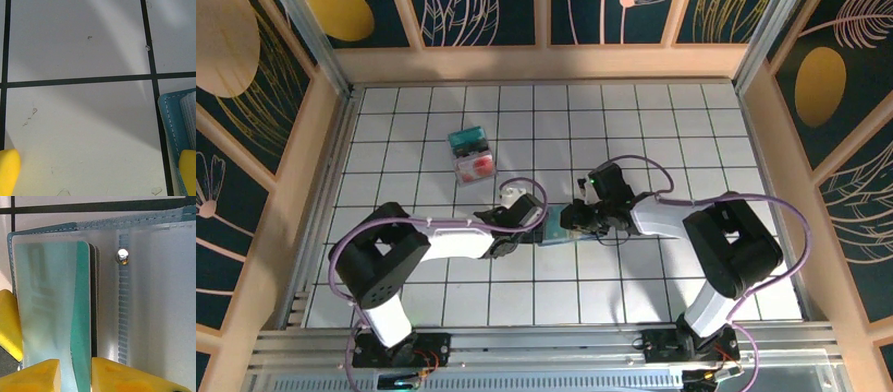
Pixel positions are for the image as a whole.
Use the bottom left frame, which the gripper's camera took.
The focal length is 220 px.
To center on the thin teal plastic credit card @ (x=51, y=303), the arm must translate left.
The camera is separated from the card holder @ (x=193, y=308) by 7.4 cm.
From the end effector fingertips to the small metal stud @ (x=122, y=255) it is 5.1 cm.
